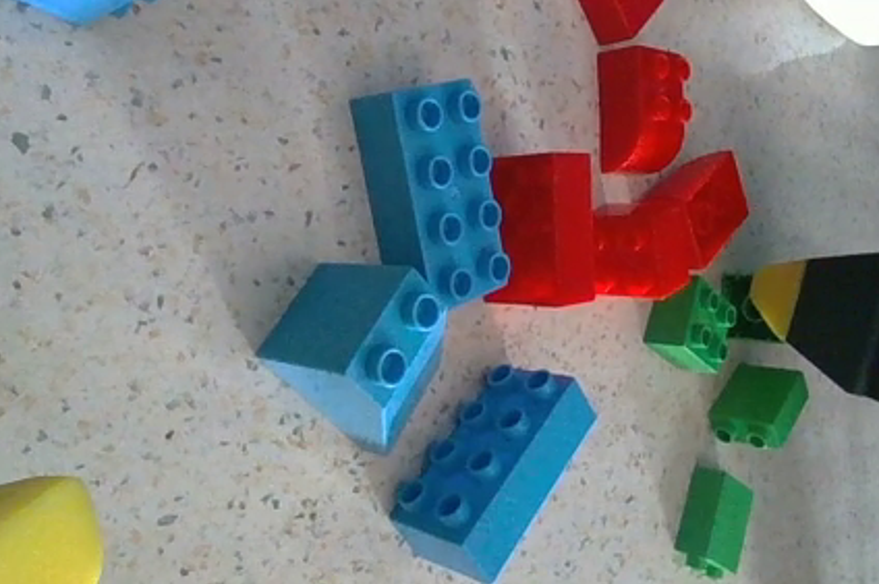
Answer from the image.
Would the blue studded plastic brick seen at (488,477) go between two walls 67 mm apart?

yep

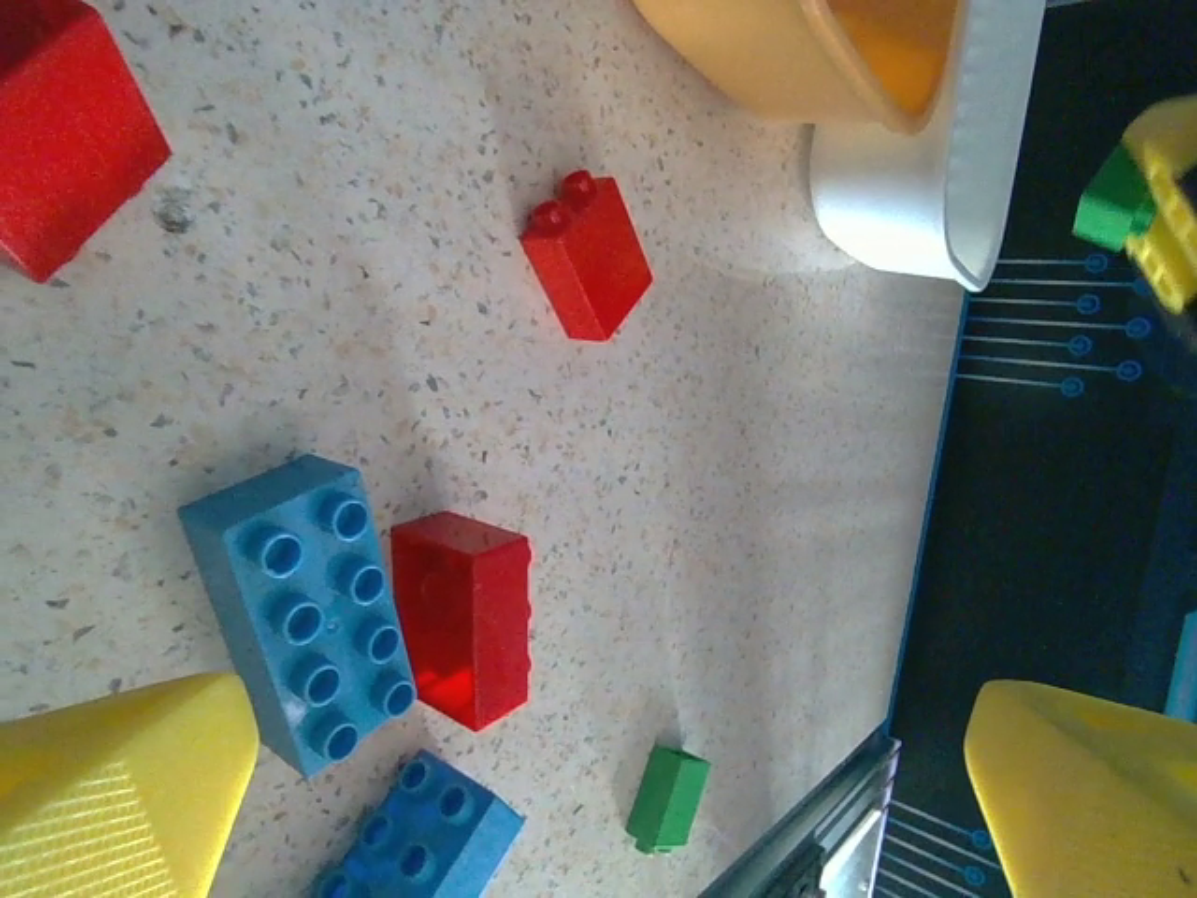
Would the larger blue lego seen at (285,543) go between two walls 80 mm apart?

yep

